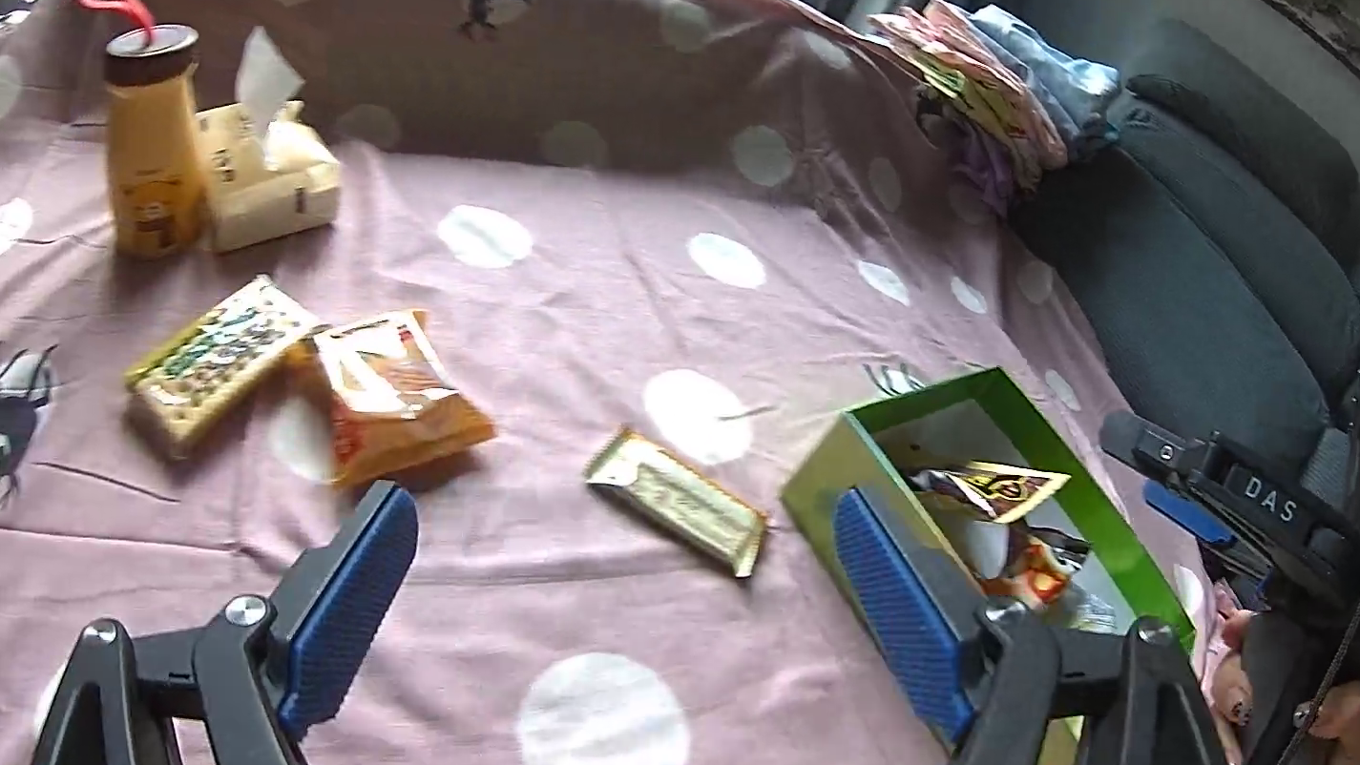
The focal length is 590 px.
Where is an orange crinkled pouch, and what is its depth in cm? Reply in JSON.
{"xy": [396, 400], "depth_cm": 24.3}
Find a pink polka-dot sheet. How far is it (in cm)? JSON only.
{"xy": [535, 241], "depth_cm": 41.8}
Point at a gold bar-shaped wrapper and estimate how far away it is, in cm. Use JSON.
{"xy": [678, 500], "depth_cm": 27.9}
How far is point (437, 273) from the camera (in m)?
0.35
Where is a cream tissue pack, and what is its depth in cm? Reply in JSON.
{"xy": [273, 175], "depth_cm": 30.1}
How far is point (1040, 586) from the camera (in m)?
0.23
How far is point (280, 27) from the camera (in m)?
0.40
